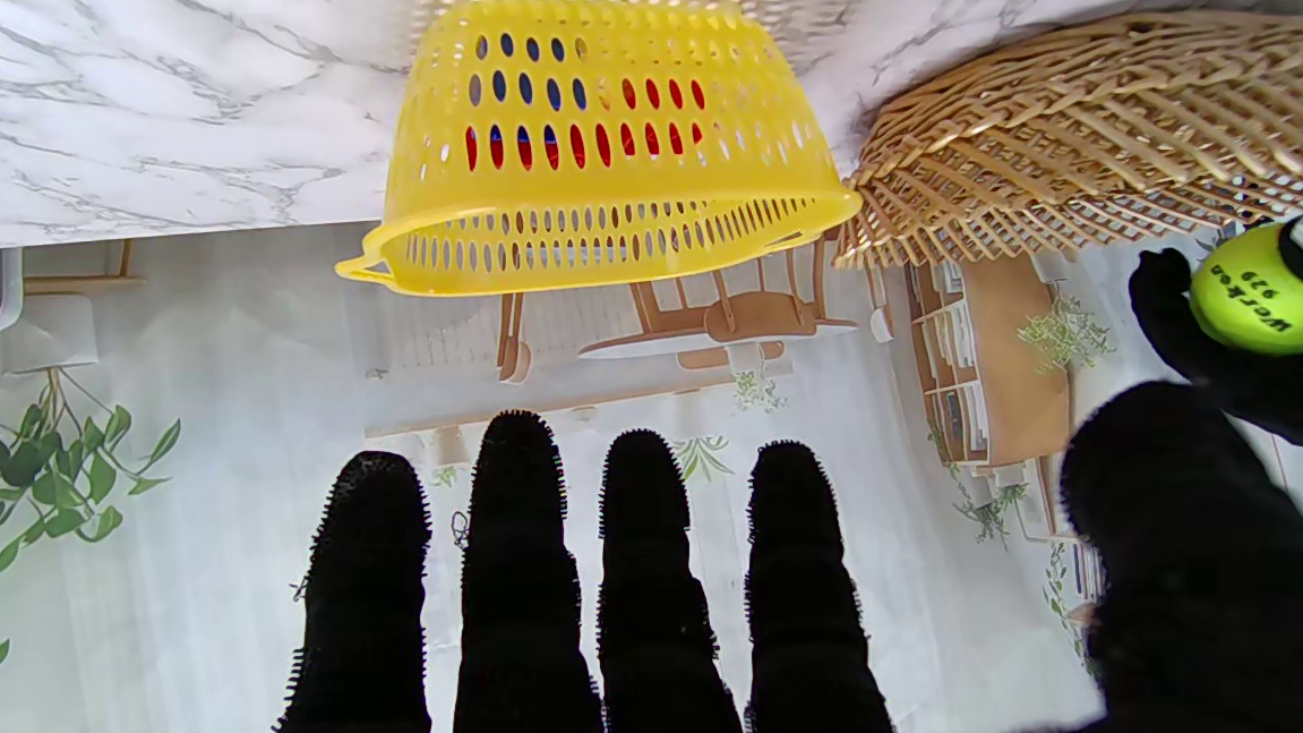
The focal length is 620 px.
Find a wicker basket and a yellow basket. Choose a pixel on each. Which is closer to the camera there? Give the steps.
Wicker basket: at (1147, 125), depth ~ 23.0 cm
Yellow basket: at (614, 159), depth ~ 16.5 cm
Depths: 16.5 < 23.0
Closer to the camera: yellow basket
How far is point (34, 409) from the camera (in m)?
0.53
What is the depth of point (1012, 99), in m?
0.25
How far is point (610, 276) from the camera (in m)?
0.32
